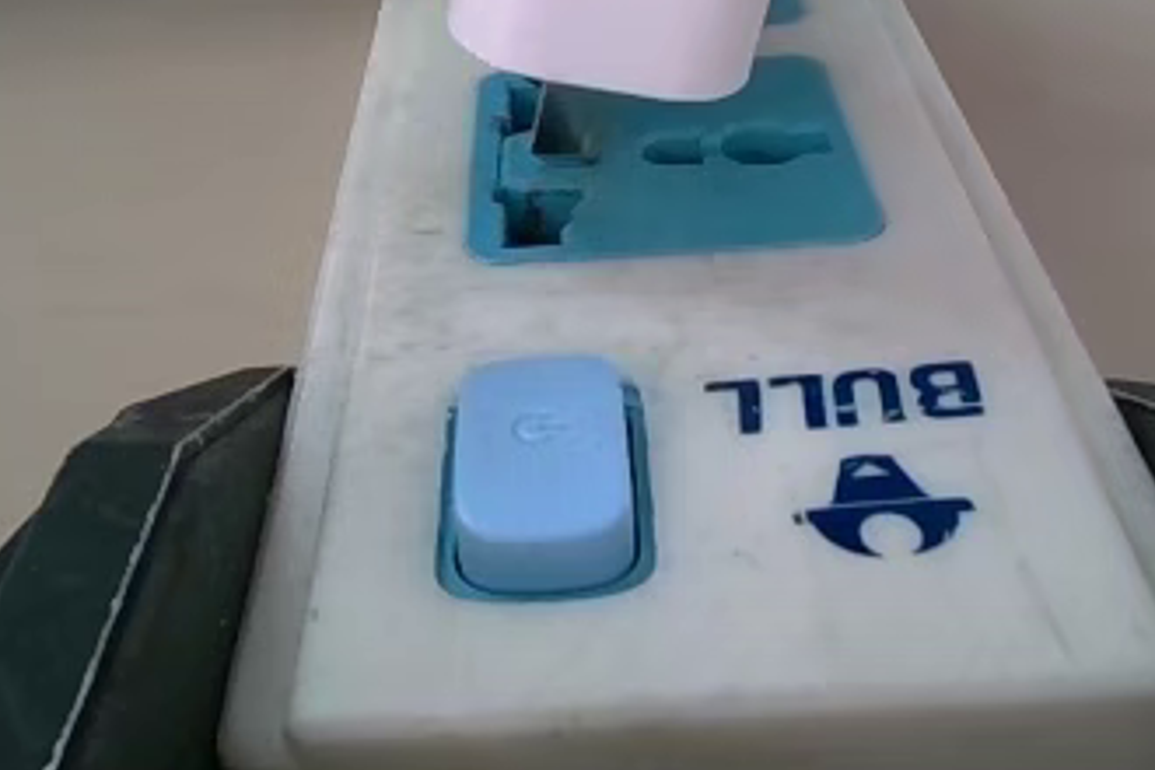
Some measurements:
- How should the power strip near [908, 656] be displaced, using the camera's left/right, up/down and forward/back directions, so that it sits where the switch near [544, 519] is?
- Left: 1.9 cm, up: 0.6 cm, forward: 0.5 cm.
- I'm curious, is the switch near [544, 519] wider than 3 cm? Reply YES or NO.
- NO.
